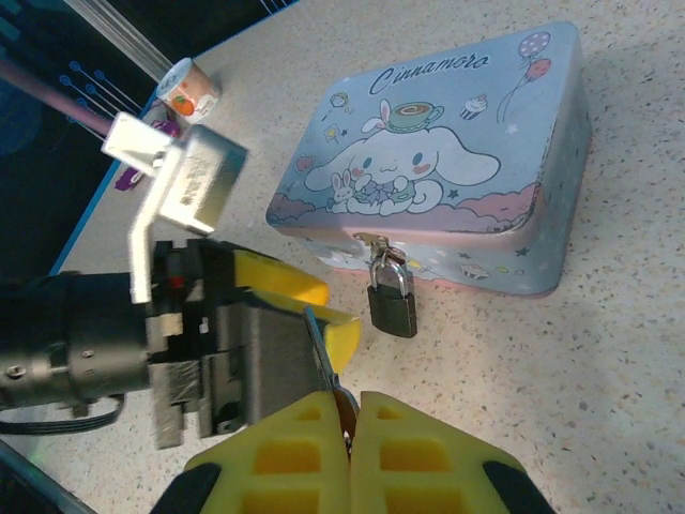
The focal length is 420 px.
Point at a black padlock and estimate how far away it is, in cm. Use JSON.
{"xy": [393, 307], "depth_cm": 25.3}
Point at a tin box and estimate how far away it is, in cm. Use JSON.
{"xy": [447, 154], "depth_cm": 21.6}
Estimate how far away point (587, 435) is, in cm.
19.0
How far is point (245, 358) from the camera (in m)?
0.172
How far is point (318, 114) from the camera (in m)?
0.305
